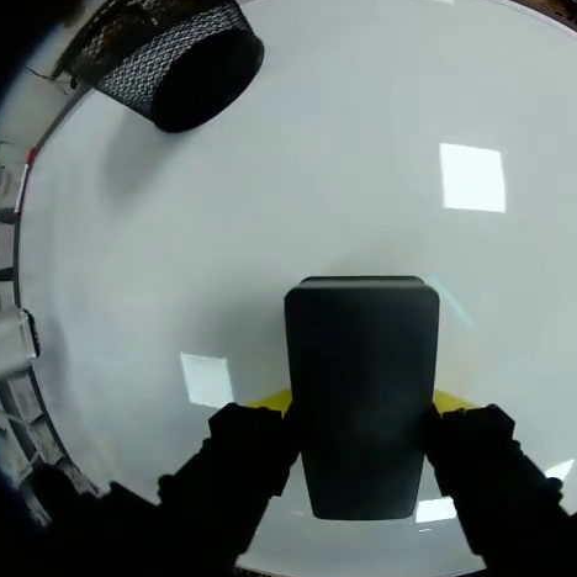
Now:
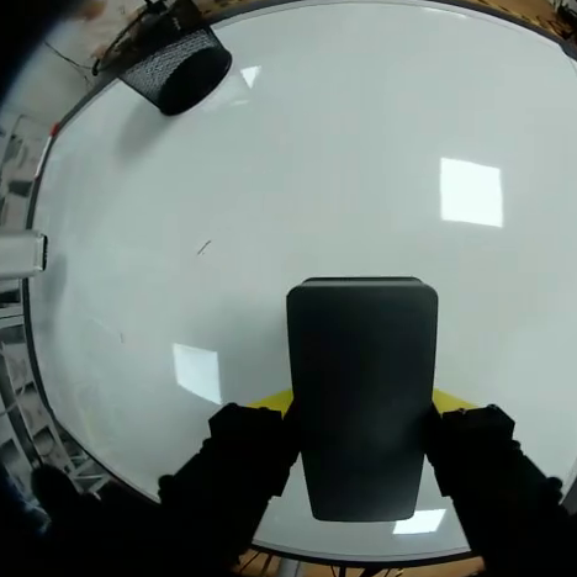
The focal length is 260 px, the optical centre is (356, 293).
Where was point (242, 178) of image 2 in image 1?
[333, 248]
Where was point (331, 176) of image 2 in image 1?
[469, 253]
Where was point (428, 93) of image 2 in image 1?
[548, 132]
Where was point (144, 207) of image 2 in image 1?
[161, 280]
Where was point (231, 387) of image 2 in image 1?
hidden
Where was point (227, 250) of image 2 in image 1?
hidden
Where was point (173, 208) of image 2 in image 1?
[213, 288]
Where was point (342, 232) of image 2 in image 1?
[483, 328]
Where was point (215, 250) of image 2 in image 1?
hidden
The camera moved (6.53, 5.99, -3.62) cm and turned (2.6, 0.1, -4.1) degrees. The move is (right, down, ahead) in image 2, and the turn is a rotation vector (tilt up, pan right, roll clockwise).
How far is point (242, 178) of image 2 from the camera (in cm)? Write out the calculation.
Match in image 1: (333, 248)
Lens distortion: too large to triangulate
Depth by eye: about 14.5 cm
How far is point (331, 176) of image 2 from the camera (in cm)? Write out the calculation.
Match in image 1: (469, 253)
Lens distortion: too large to triangulate
Depth by eye: about 14.3 cm
